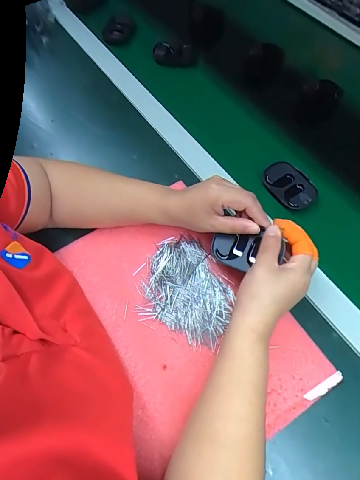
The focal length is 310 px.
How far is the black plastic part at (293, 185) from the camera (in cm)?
49.0
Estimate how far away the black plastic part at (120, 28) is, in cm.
69.4
